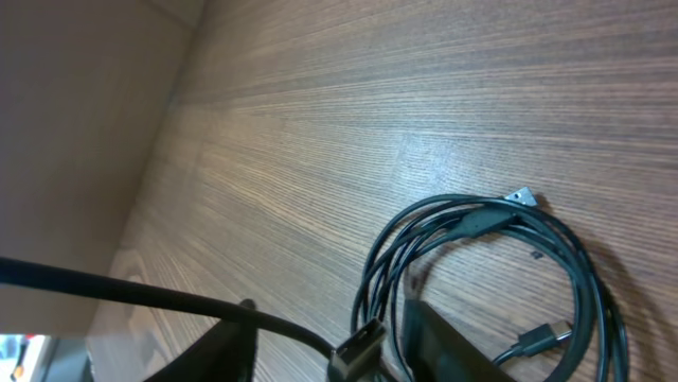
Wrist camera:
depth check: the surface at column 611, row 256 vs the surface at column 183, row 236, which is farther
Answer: surface at column 183, row 236
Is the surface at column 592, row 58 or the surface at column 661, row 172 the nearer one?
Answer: surface at column 661, row 172
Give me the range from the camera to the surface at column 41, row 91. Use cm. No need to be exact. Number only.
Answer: 58
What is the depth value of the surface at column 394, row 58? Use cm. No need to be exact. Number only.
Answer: 28
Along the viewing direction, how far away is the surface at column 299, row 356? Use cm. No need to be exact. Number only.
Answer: 27
